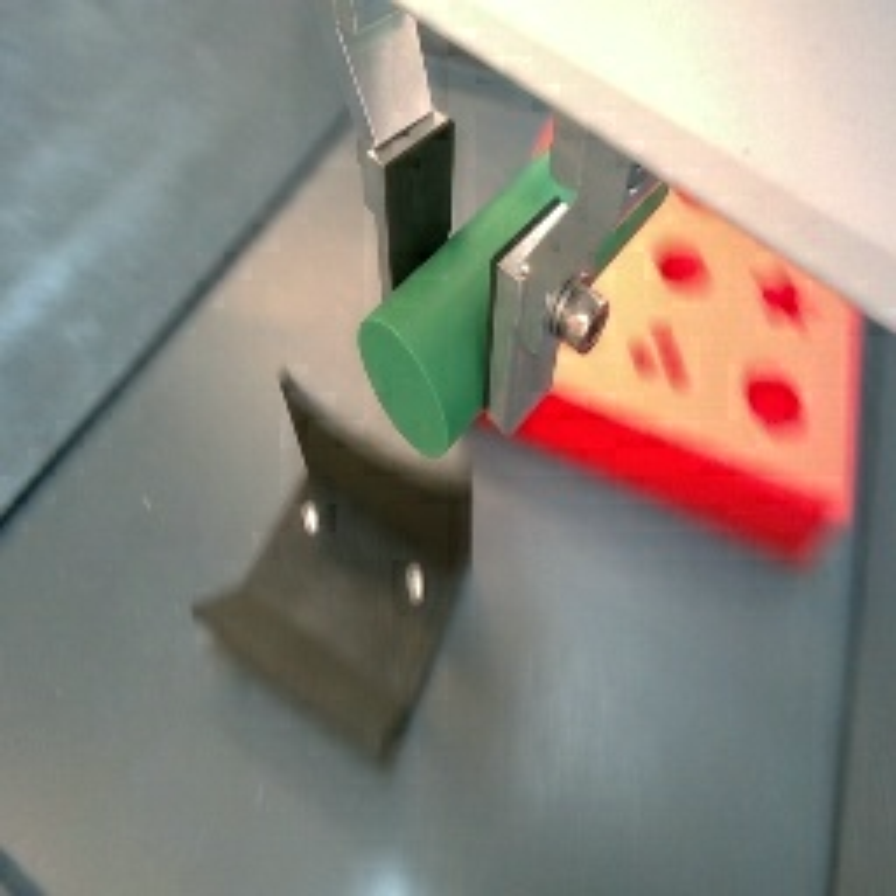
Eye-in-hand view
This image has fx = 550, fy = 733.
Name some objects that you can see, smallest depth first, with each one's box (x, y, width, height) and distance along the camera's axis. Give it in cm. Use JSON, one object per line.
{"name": "dark metal bracket", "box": [196, 374, 276, 382], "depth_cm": 32.1}
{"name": "red block with holes", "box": [518, 192, 343, 368], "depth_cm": 32.9}

